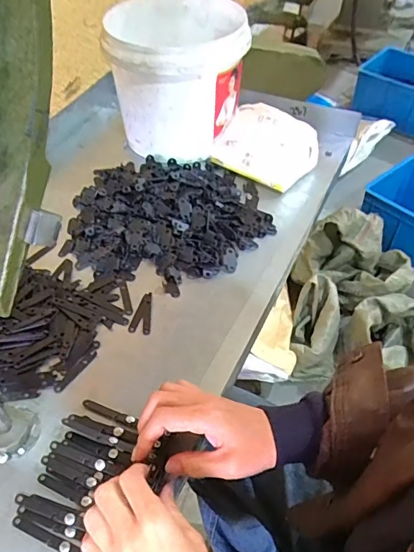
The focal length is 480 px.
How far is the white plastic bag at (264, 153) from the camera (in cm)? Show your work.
Opposite edges: (228, 126), (313, 169)
Real size: about 12.4 cm
Apparent size = sqrt((313 - 228)^2 + (169 - 126)^2) = 95 px
Distance = focal length * real size / apparent size = 480 * 12.4 / 95 = 62.7 cm
